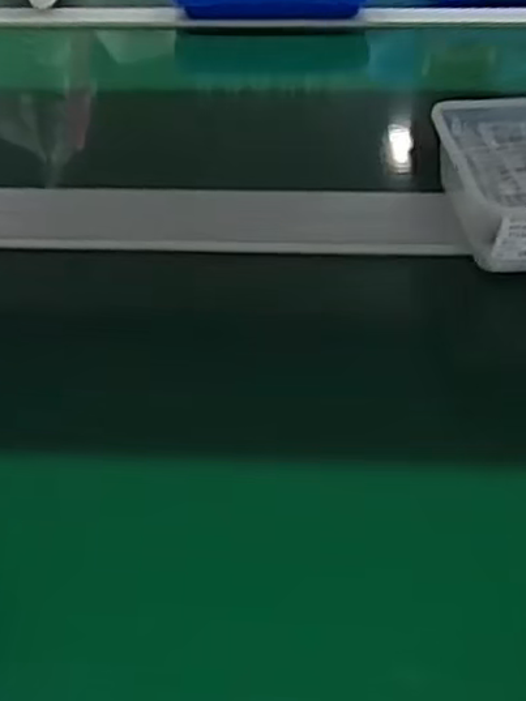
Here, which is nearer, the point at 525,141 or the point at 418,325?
the point at 525,141

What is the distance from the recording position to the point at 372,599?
2.531 feet

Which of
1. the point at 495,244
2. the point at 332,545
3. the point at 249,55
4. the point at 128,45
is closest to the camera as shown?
the point at 495,244

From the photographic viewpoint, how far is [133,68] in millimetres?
1312

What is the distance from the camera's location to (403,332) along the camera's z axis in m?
0.775

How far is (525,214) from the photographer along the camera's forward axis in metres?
0.583

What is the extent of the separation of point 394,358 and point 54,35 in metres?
0.651

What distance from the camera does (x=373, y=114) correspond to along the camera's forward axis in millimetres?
1187

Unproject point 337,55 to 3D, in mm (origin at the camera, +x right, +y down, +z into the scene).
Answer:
(100, -398, 1118)

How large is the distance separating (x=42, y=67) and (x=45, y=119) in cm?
7.2

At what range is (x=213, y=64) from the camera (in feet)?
3.646

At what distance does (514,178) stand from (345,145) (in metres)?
0.619

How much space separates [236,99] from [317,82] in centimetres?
11.4

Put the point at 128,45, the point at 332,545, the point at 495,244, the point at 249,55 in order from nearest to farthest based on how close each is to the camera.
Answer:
the point at 495,244, the point at 332,545, the point at 249,55, the point at 128,45

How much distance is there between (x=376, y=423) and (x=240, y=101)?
0.569 meters

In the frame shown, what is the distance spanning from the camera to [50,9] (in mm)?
1034

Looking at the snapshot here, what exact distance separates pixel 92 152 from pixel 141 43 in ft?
0.624

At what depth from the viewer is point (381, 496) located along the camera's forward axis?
2.552ft

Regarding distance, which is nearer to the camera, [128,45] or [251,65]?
[251,65]

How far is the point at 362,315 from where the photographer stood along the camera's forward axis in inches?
30.45

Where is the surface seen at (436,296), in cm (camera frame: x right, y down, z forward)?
(15.8, -4.9, 76.8)

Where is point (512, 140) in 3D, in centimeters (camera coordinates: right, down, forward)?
(19.3, -16.4, 65.5)

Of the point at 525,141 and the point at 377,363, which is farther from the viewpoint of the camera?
the point at 377,363
